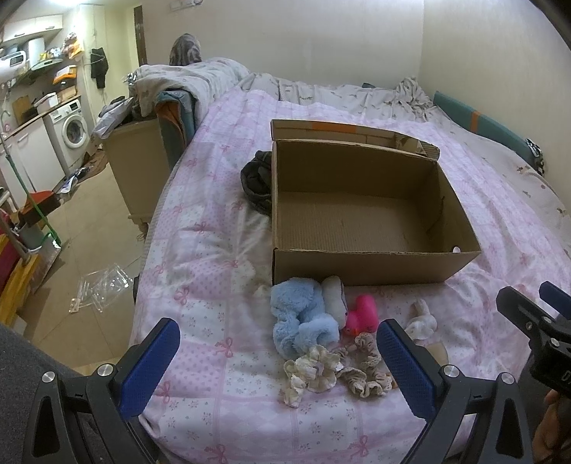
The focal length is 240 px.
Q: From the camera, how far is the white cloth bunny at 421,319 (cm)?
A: 23.5 centimetres.
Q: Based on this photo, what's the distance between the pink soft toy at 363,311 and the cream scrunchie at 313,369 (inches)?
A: 3.3 inches.
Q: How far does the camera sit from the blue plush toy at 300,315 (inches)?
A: 9.2 inches.
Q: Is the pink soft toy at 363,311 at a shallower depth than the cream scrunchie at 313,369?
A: Nope.
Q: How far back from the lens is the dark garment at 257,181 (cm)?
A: 41.5 centimetres.
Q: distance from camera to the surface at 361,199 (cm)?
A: 40.5 centimetres.
